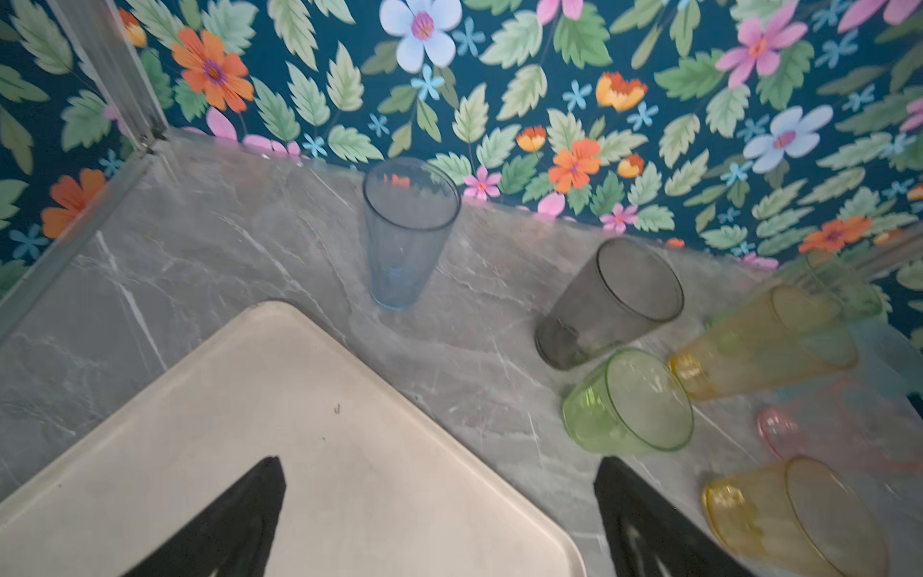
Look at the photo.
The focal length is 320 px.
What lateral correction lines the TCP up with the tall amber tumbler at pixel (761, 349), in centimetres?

31.1 cm right

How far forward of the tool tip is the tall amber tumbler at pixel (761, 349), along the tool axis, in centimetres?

19.0 cm

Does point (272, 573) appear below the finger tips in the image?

yes

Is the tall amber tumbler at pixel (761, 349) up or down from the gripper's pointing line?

down

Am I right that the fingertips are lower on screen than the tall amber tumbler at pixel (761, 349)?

yes

